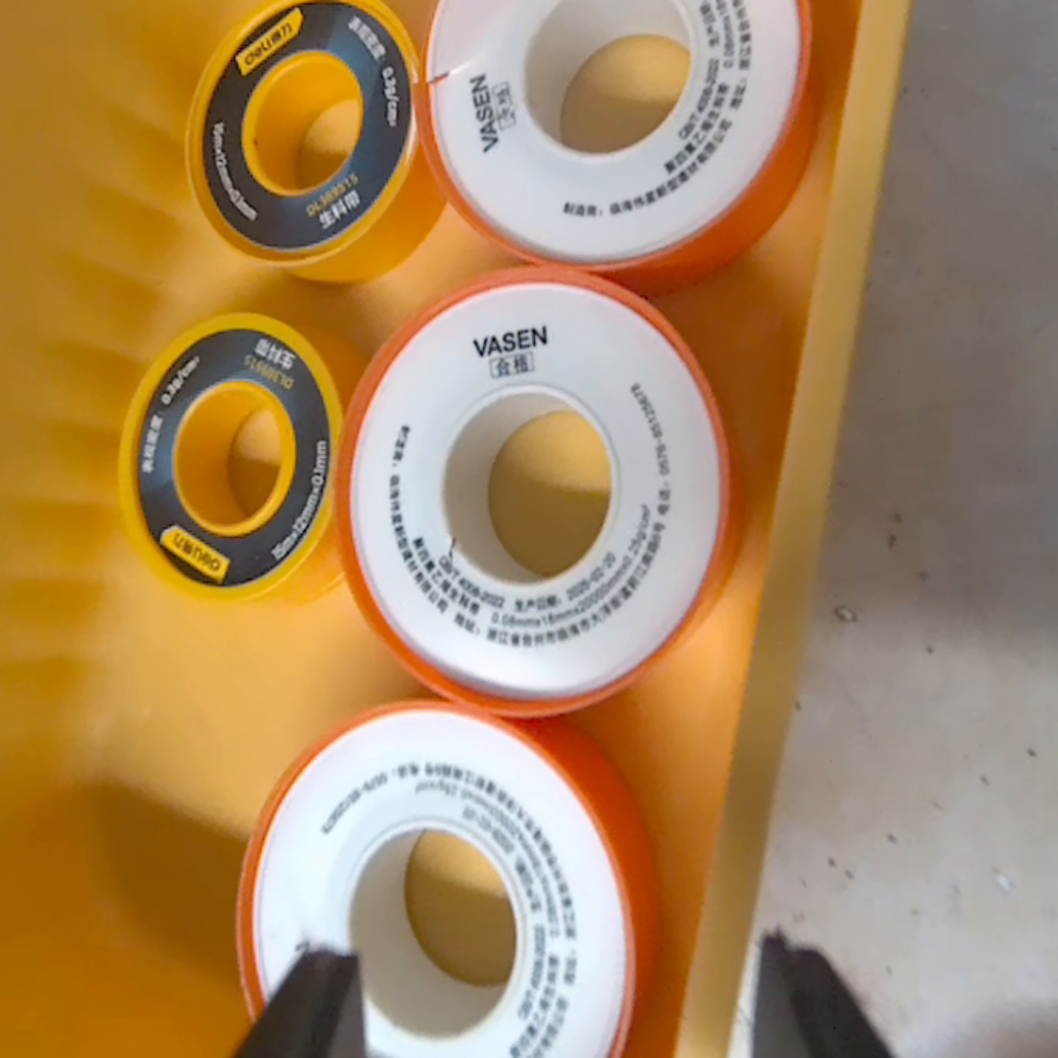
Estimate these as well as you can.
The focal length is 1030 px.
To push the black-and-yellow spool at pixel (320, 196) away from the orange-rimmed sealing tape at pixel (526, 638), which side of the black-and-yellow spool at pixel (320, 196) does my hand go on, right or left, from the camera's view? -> Right
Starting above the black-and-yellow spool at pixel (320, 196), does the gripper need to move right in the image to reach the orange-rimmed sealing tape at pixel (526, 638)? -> Yes
